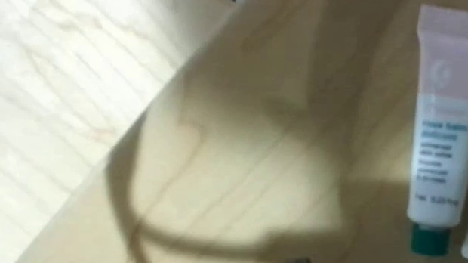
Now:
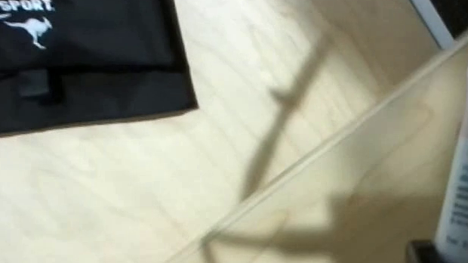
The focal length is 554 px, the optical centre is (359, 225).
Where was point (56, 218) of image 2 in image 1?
out of view
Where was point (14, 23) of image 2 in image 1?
out of view
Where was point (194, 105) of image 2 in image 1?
out of view
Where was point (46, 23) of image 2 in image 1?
out of view
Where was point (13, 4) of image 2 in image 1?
out of view
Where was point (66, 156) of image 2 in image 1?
out of view
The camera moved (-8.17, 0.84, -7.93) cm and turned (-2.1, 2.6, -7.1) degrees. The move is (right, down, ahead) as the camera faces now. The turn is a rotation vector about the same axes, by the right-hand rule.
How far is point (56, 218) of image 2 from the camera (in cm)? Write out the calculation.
Match in image 1: out of view, so can't triangulate
Estimated depth ≈ 35.1 cm
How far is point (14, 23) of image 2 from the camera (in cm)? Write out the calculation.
Match in image 1: out of view, so can't triangulate
Estimated depth ≈ 29.1 cm
